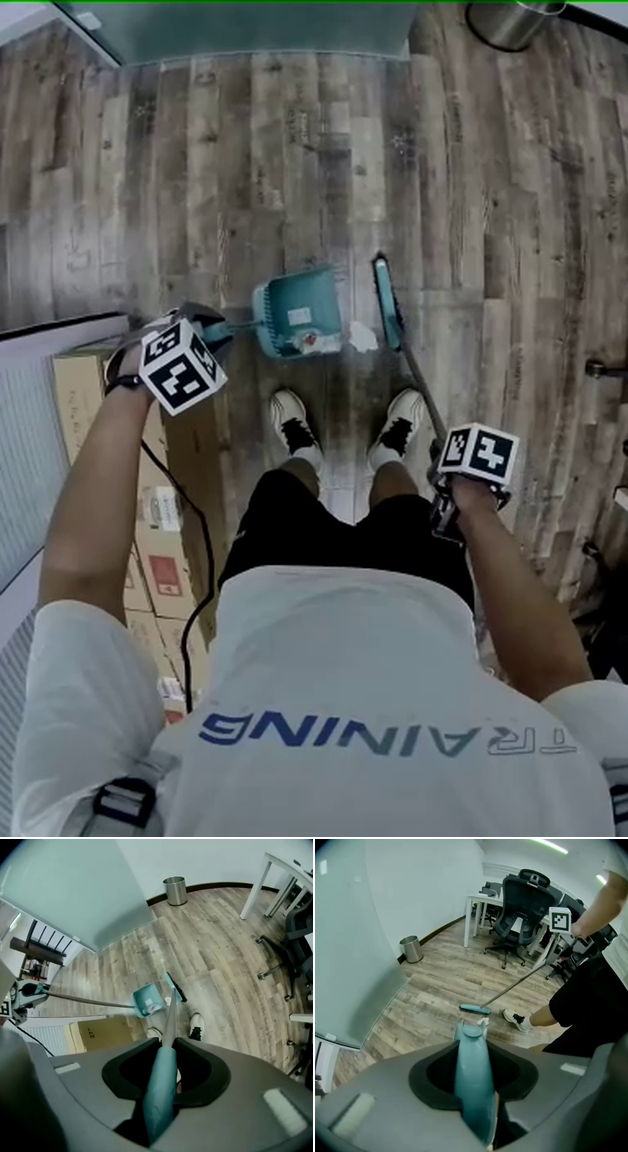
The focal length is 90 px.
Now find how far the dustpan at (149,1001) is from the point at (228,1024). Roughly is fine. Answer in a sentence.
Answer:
The Euclidean distance from the point at (228,1024) to the dustpan at (149,1001) measures 26 inches.
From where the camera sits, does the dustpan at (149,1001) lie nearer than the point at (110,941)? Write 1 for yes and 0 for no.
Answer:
1
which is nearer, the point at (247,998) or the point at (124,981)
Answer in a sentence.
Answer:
In the depth comparison of the point at (247,998) and the point at (124,981), the closer one is the point at (247,998).
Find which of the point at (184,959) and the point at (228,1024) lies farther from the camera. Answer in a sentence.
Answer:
In terms of distance to the camera, between the point at (184,959) and the point at (228,1024) the larger belongs to the point at (184,959).
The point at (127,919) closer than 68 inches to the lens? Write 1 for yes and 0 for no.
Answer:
1
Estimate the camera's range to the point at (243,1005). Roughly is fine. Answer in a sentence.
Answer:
The point at (243,1005) appears at a camera distance of 20 inches.
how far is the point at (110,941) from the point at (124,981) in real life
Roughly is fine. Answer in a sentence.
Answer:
The distance separating the point at (124,981) and the point at (110,941) is roughly 24 inches.
